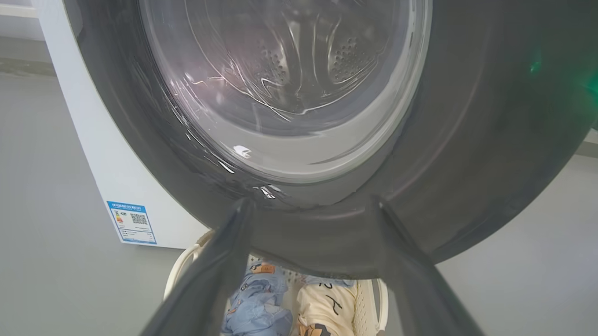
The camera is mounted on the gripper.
**Question:** What is the depth value of the washing machine at (121, 182)? Tell me briefly.
**Answer:** That's 476mm.

**Question:** camera to the point at (15, 33) distance pls
Tell me briefly.
**Answer:** Maybe 1210mm.

**Question:** Quick one: depth of the point at (301, 297)? Tell me briefly.
**Answer:** Around 480mm.

**Question:** Which of the point at (50, 115) and the point at (115, 284) is at the greater distance from the camera? Tell me briefly.
**Answer:** The more distant is the point at (50, 115).

